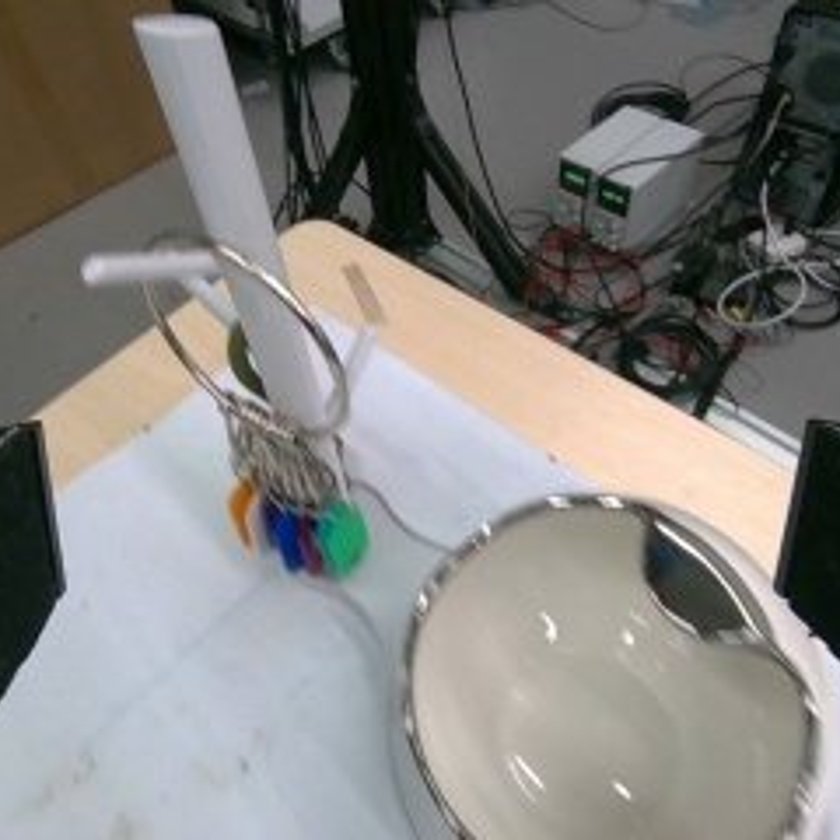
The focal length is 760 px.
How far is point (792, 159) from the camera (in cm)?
131.0
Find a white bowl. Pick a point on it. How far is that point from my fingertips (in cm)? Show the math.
Where the fingertips would meet: pixel (396, 476), depth ~ 11.2 cm
White bowl: pixel (600, 726), depth ~ 29.4 cm
Forward = object depth - fingertip depth = 29.4 - 11.2 = 18.2 cm
Right of the fingertips ~ 9.4 cm
Down from the fingertips ~ 11.1 cm
Total distance = sqrt(forward**2 + right**2 + down**2) = sqrt(18.2**2 + 9.4**2 + 11.1**2) = 23.3 cm
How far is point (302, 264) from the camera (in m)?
0.554
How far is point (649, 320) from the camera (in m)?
1.235
